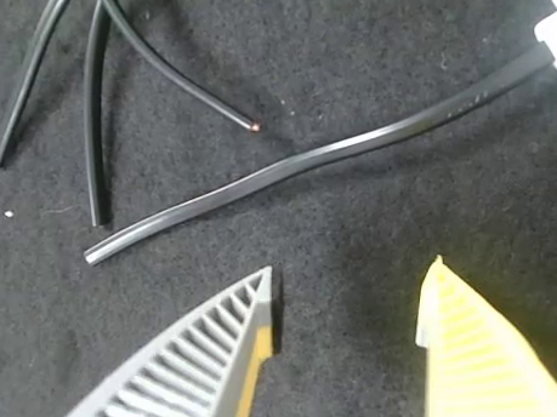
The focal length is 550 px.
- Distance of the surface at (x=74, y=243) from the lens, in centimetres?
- 16.9 centimetres
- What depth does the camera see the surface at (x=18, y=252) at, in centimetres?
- 17.7 centimetres
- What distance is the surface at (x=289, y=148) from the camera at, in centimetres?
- 14.4 centimetres
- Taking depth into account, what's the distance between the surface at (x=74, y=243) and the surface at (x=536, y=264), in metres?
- 0.128 metres
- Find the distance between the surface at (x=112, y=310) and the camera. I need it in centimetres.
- 16.3 centimetres
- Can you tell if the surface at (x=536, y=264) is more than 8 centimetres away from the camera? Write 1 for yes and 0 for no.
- 1
